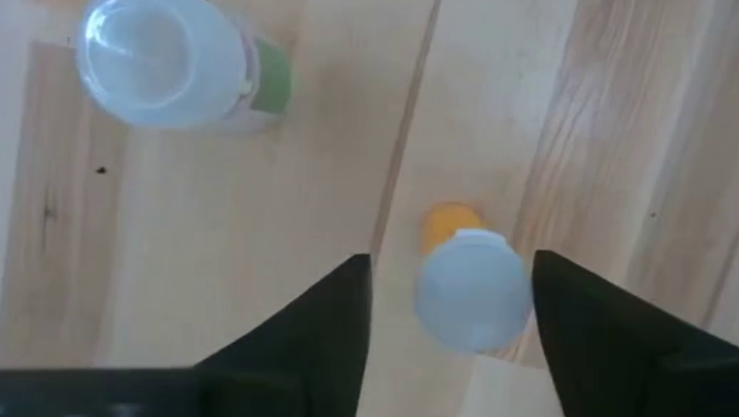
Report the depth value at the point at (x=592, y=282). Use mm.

about 84 mm

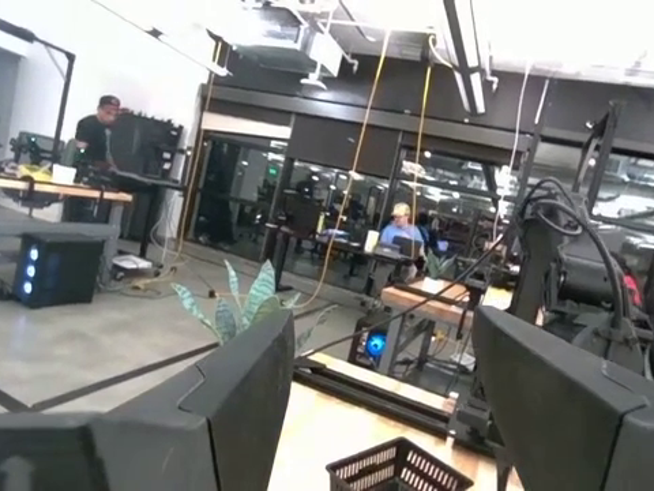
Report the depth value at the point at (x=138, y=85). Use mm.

about 4424 mm

